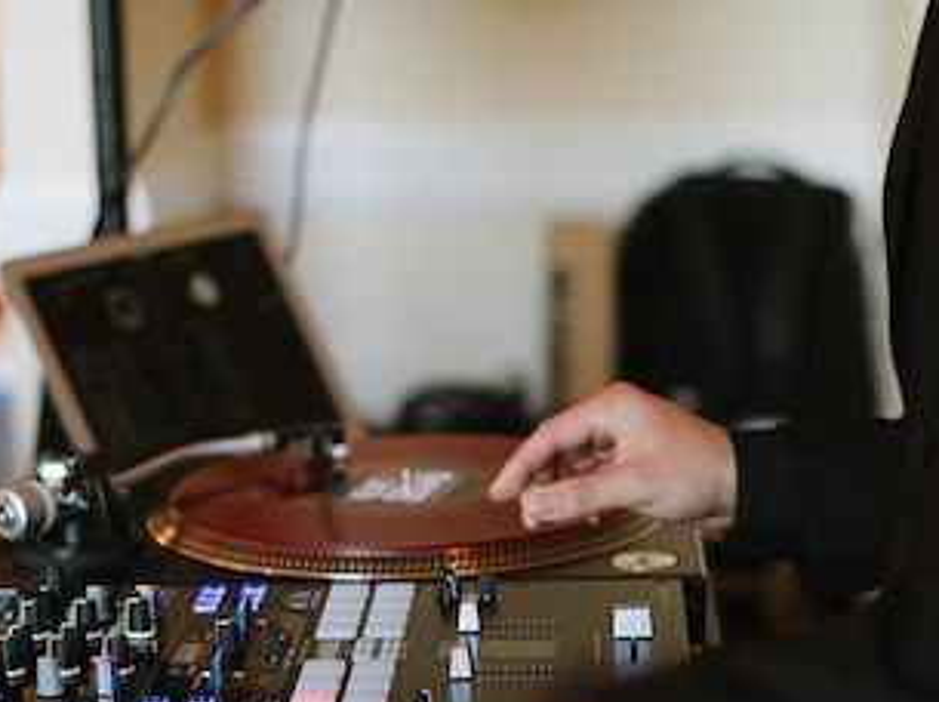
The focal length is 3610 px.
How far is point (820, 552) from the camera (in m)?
2.138
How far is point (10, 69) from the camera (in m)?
3.667
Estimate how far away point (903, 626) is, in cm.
165.3
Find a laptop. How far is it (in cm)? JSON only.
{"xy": [173, 340], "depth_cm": 272.1}
